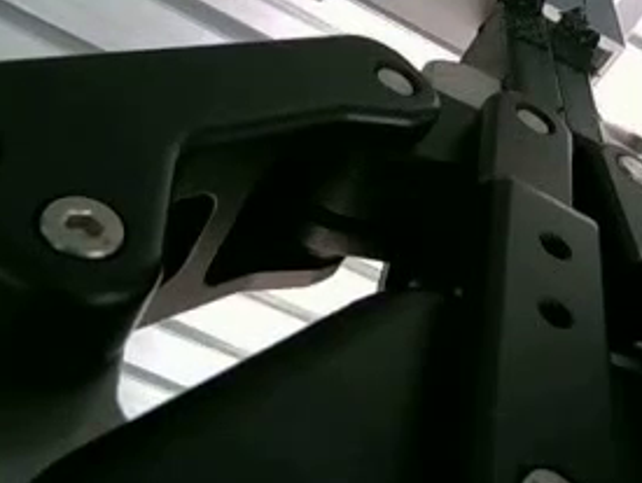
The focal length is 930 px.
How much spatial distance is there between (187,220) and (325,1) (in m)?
0.260

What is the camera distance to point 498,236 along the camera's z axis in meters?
0.089

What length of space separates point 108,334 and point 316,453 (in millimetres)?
19

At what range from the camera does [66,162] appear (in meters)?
0.082

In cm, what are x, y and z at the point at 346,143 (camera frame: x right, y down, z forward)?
(0.3, -1.1, 10.7)

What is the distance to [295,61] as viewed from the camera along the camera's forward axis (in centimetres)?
10.7

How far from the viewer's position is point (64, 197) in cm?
7.8

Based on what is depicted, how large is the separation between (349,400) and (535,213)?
32 millimetres

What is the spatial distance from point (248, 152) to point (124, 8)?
28.0 cm

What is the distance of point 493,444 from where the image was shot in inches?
2.61

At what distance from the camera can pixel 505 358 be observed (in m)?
0.075

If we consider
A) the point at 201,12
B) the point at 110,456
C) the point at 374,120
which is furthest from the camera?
the point at 201,12

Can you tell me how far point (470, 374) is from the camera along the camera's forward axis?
2.96 inches

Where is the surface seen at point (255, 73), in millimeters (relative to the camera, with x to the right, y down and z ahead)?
(-7, -18, 102)

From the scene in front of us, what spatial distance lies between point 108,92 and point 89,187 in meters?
0.015

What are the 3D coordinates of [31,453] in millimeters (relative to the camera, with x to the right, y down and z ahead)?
(-20, 15, 72)

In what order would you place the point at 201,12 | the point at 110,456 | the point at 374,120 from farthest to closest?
the point at 201,12, the point at 374,120, the point at 110,456

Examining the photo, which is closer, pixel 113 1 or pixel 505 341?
pixel 505 341

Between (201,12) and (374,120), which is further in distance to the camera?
(201,12)

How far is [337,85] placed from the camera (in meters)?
0.107

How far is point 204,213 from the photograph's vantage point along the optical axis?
0.328 ft

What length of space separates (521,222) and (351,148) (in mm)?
25
